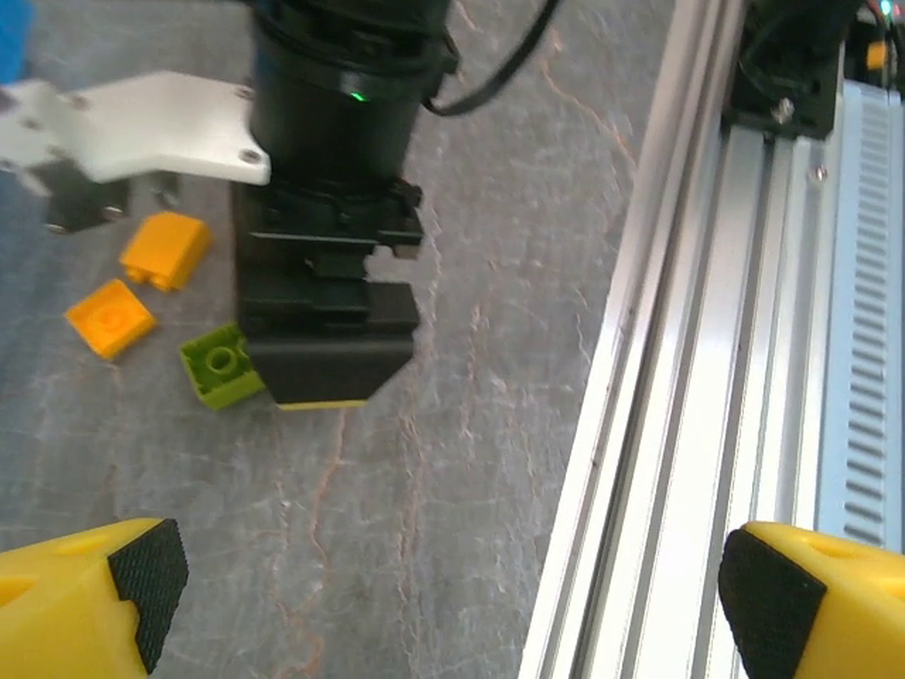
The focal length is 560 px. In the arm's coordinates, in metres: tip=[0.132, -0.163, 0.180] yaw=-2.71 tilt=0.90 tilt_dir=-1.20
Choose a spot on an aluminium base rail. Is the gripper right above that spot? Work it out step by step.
Aluminium base rail: at (707, 354)
Spot straight below the gripper: (431, 585)
Offset right in the image ≈ 0.151 m
Offset up in the image ≈ 0.114 m
Image right, in the arm's axes = (cos(yaw), sin(yaw)) = (cos(-2.71), sin(-2.71)) = (-0.908, -0.418)
Image up, in the arm's axes = (-sin(yaw), cos(yaw)) = (0.418, -0.908)
Move = offset right * image right + offset up * image up = 0.151 * (-0.908, -0.418) + 0.114 * (0.418, -0.908) = (-0.089, -0.167) m
Goal = tip + move = (0.132, -0.163) + (-0.089, -0.167) = (0.043, -0.330) m
Distance to move = sqrt((-0.089)^2 + (-0.167)^2) = 0.189 m
Lined up (within 0.02 m)? 0.189 >= 0.02, so no
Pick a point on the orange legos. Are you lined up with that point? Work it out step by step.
Orange legos: at (111, 317)
Spot straight below the gripper: (431, 585)
Offset right in the image ≈ -0.167 m
Offset up in the image ≈ 0.128 m
Image right, in the arm's axes = (cos(yaw), sin(yaw)) = (cos(-2.71), sin(-2.71)) = (-0.908, -0.418)
Image up, in the arm's axes = (-sin(yaw), cos(yaw)) = (0.418, -0.908)
Move = offset right * image right + offset up * image up = -0.167 * (-0.908, -0.418) + 0.128 * (0.418, -0.908) = (0.205, -0.046) m
Goal = tip + move = (0.132, -0.163) + (0.205, -0.046) = (0.337, -0.209) m
Distance to move = sqrt(0.205^2 + (-0.046)^2) = 0.210 m
Lined up (within 0.02 m)? 0.210 >= 0.02, so no
